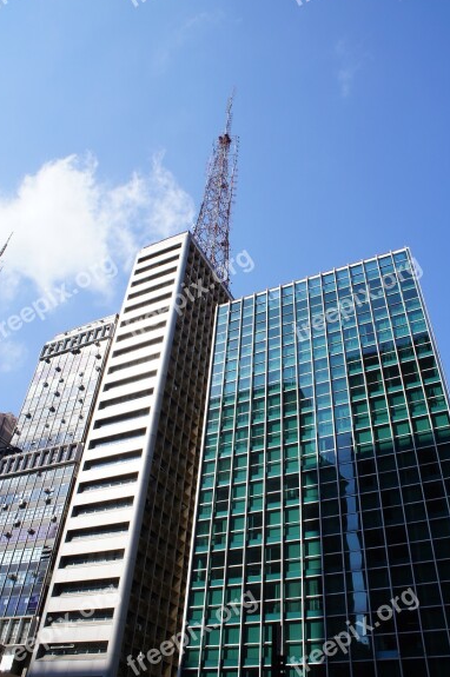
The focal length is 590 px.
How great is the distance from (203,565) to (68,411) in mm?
31227

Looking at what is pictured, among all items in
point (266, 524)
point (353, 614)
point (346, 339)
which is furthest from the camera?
point (346, 339)

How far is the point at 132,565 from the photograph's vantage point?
5512 centimetres

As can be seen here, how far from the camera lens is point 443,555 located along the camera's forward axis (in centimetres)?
4590

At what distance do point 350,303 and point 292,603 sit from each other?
34745 millimetres

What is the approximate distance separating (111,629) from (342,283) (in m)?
45.8

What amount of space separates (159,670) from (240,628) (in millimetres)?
10734

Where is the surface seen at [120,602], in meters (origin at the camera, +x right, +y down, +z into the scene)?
(-9.27, 23.47, 52.28)

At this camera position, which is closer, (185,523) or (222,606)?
(222,606)

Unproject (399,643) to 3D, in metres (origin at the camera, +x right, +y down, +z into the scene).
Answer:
(12.80, 22.33, 43.12)

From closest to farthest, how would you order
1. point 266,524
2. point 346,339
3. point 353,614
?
point 353,614 < point 266,524 < point 346,339

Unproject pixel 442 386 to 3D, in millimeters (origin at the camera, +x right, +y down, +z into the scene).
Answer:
(20504, 4564, 55533)

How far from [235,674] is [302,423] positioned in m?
23.9

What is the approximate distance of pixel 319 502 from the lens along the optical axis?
5377 centimetres

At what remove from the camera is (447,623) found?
42436 mm

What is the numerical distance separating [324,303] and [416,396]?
19301 mm

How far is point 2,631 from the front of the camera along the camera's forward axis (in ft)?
186

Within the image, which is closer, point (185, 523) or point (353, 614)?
point (353, 614)

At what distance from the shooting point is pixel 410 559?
153ft

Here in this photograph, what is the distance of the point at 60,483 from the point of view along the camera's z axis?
68.2 metres

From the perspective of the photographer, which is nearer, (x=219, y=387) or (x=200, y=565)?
(x=200, y=565)

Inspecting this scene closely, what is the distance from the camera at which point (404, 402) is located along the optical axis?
5656 centimetres

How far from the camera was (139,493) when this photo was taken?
60074 mm
